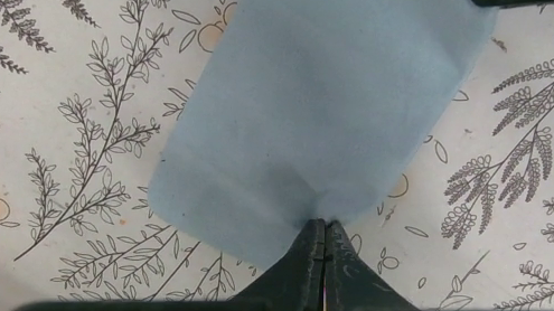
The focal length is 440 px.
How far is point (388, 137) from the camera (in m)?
0.14
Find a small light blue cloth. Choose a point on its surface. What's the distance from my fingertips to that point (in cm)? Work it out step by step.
Where the fingertips would meet: pixel (323, 232), depth ≈ 14.9 cm
Small light blue cloth: pixel (356, 36), depth ≈ 13.7 cm
Forward = object depth - fingertip depth = 13.7 - 14.9 = -1.2 cm
Right of the fingertips ≈ 1.0 cm
Down from the fingertips ≈ -6.3 cm
Distance = √(forward² + right² + down²) = √((-1.2)² + 1.0² + (-6.3)²) = 6.5 cm
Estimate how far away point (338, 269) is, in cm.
9.8
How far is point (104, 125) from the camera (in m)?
0.15
